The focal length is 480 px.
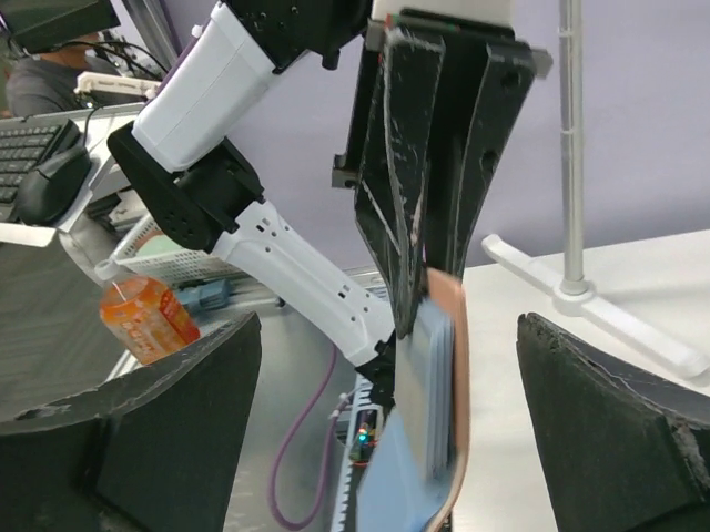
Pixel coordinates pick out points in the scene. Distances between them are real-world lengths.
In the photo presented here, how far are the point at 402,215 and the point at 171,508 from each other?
0.139m

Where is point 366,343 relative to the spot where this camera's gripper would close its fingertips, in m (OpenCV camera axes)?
(0.003, 0.061, 0.338)

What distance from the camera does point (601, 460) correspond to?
85mm

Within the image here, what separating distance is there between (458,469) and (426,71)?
147 millimetres

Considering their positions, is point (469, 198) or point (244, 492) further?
point (244, 492)

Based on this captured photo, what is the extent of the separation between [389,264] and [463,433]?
3.40 inches

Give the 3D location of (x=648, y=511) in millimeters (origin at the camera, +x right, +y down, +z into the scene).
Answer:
(45, 38, 70)

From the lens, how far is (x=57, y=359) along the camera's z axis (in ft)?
8.037

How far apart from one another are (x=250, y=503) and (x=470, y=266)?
1.601 feet

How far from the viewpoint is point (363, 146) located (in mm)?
236

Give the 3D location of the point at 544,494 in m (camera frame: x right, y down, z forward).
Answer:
(0.193, 0.233, 0.471)

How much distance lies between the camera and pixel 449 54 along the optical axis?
0.619 feet

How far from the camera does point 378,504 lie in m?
0.202

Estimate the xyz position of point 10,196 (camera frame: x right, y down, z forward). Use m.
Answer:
(-0.391, -0.079, 0.576)

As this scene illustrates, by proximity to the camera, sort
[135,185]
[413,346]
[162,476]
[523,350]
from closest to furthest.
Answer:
1. [162,476]
2. [523,350]
3. [413,346]
4. [135,185]

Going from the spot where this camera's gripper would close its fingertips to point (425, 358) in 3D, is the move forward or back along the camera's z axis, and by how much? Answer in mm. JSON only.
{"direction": "forward", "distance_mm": 25}

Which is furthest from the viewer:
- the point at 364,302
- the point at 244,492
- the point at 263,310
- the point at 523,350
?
the point at 263,310

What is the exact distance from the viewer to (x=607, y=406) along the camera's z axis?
8.2 cm

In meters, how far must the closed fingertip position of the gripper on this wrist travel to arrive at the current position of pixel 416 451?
0.066

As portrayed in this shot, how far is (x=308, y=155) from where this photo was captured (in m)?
0.746

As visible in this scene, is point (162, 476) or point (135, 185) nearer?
point (162, 476)

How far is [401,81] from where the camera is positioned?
18.4cm

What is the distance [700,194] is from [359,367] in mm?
580

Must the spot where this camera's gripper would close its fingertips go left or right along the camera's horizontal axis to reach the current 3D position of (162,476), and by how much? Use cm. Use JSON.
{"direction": "left", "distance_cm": 4.5}

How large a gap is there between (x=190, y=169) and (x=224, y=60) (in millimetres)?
140

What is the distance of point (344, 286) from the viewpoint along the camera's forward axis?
0.499 metres

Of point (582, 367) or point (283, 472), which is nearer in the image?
point (582, 367)
